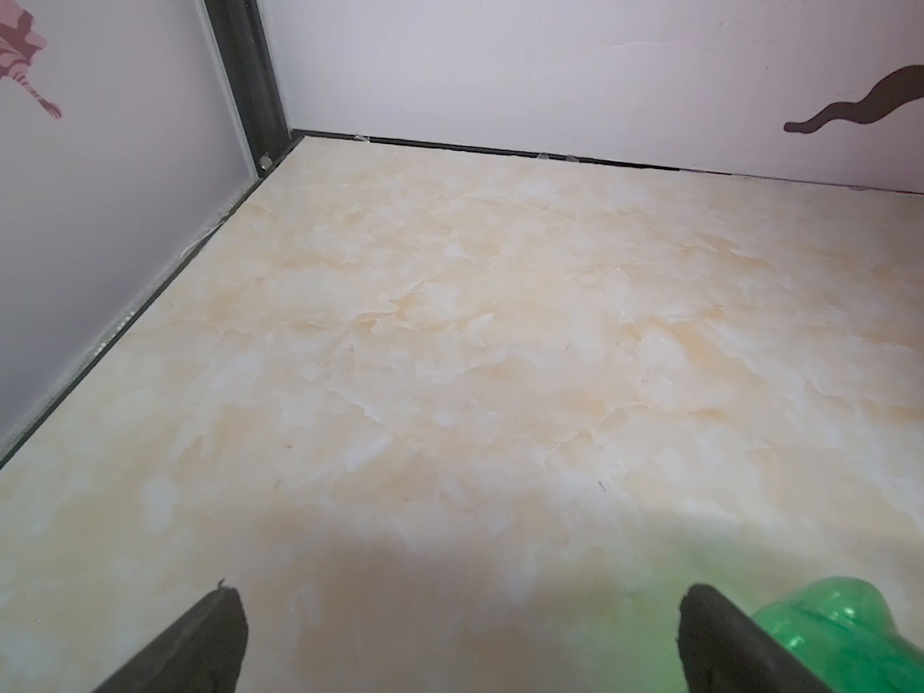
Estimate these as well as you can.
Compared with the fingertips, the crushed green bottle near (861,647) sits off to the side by 4.1 in to the right.
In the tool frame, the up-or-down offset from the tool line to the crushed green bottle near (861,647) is 1.1 in down.
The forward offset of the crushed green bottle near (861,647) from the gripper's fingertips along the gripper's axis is 0.5 in.
